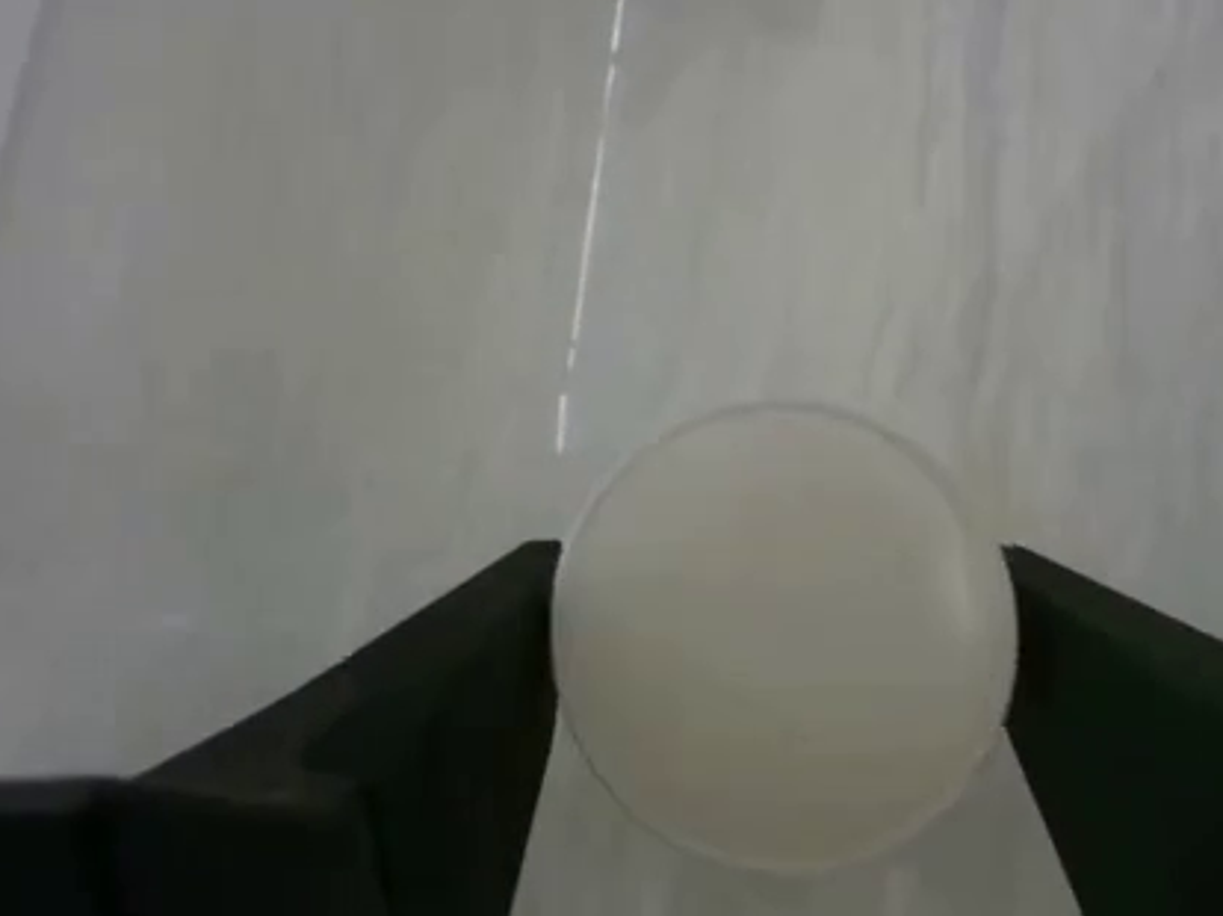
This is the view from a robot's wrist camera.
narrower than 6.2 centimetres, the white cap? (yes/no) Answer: Yes.
